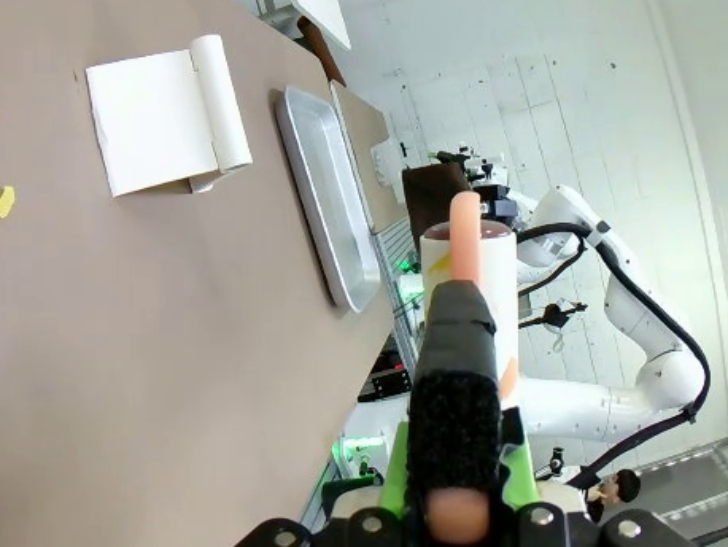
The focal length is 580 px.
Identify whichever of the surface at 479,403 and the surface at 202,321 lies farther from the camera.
the surface at 202,321
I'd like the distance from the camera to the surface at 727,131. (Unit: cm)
288.0 cm
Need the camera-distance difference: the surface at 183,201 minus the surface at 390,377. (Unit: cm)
-193.2 cm
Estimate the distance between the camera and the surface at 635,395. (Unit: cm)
100.3 cm
